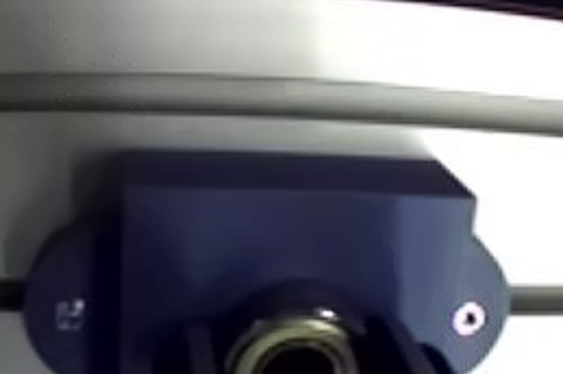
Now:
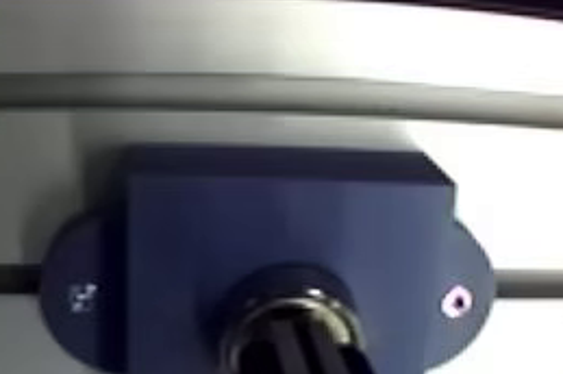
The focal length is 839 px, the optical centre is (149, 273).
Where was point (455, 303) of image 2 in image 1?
[466, 320]
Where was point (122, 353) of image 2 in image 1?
[114, 373]
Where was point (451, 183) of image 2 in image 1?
[470, 196]
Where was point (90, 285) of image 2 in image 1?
[79, 302]
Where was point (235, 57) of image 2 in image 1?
[237, 58]
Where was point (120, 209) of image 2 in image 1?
[110, 221]
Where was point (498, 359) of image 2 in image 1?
out of view
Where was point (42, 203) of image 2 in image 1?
[25, 212]
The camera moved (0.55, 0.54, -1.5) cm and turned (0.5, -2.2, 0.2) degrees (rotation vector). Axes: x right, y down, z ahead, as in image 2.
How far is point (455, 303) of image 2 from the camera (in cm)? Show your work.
Same point in image 1: (466, 320)
Lens distortion: too large to triangulate
Depth ≈ 20.9 cm
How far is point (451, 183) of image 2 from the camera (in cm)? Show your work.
Same point in image 1: (470, 196)
Lens distortion: too large to triangulate
Depth ≈ 18.1 cm
